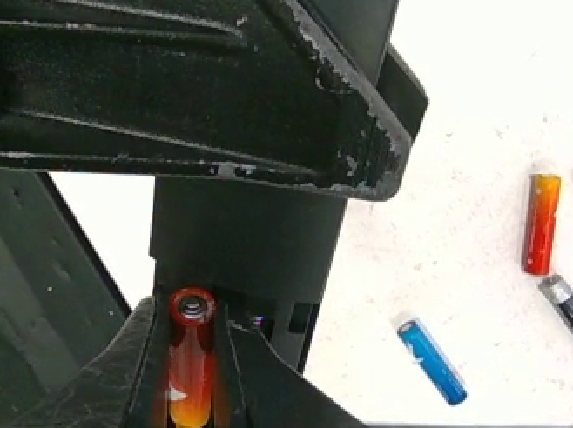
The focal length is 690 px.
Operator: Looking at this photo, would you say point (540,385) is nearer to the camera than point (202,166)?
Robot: no
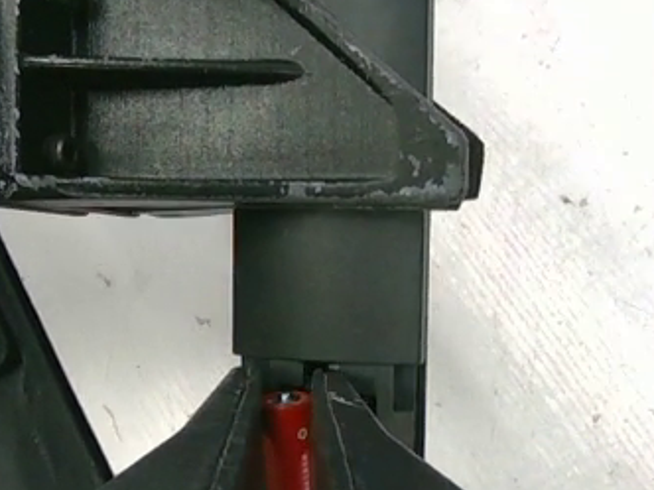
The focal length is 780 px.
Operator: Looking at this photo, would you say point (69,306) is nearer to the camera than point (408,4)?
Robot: no
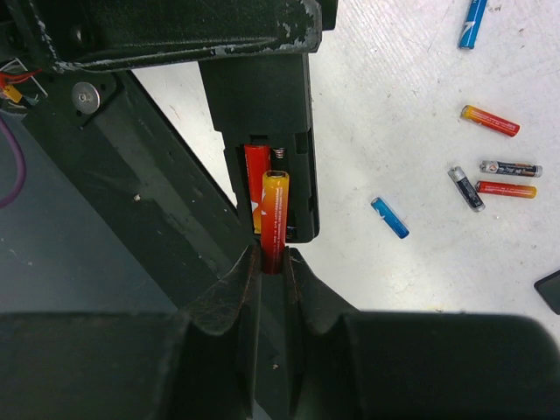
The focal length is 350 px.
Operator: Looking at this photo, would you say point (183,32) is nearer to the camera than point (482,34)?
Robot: yes
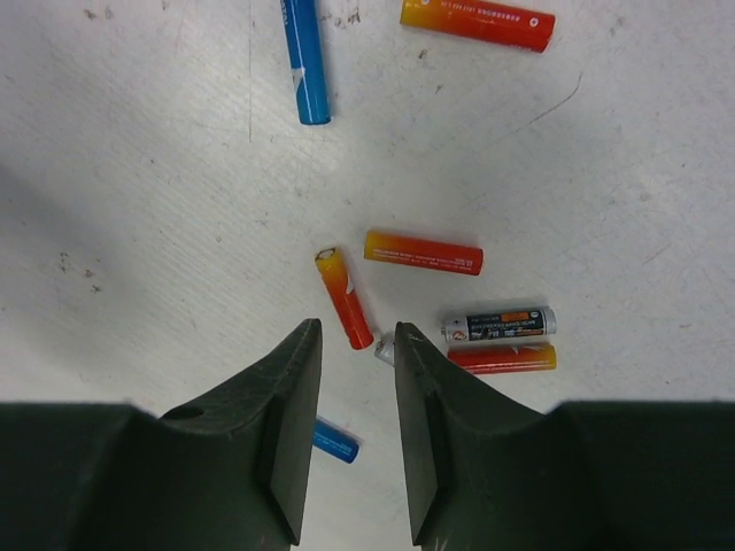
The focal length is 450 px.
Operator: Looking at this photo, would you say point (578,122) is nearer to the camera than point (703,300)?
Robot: yes
